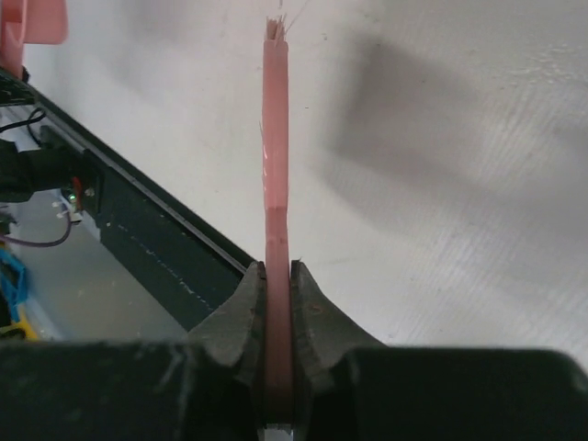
closest between the surface at column 235, row 174 and the surface at column 571, row 24 ... The surface at column 571, row 24.
estimated depth of the surface at column 136, row 77 ... 0.461 m.
farther from camera (the surface at column 363, row 150 vs the surface at column 37, row 167) ... The surface at column 37, row 167.
range to the surface at column 559, row 110 ... 0.224 m.
depth to the surface at column 409, row 190 ... 0.287 m.
